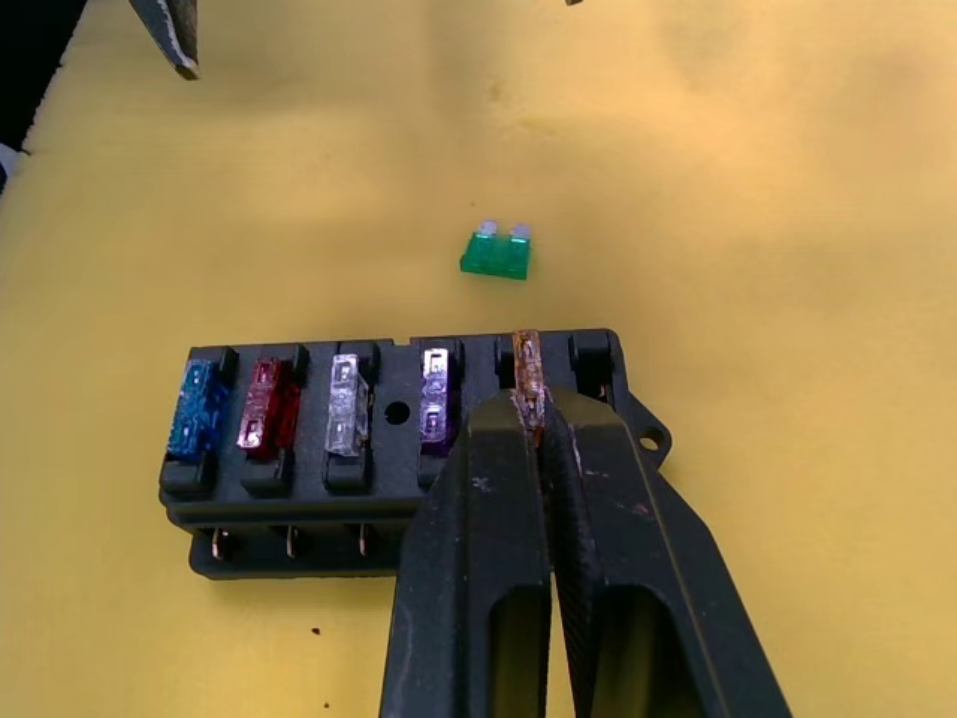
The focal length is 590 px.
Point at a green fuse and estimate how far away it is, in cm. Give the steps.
Position in the image: (500, 255)
Edge pixels: (469, 244), (529, 253)
Span in pixels = √((529 − 469)² + (253 − 244)²) = 61 px
Real span ≈ 1.6 cm
Distance = focal length × real span / span in pixels = 590 × 1.6 / 61 = 15.5 cm
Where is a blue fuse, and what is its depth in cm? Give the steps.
Position in the image: (198, 419)
Edge pixels: (188, 460), (212, 361)
Span in pixels = √((212 − 188)² + (460 − 361)²) = 102 px
Real span ≈ 2.1 cm
Distance = focal length × real span / span in pixels = 590 × 2.1 / 102 = 12.1 cm
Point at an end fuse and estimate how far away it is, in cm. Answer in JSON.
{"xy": [347, 430], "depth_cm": 11.4}
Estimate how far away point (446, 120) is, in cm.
18.8
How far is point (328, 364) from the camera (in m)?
0.127
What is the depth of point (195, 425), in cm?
11.6
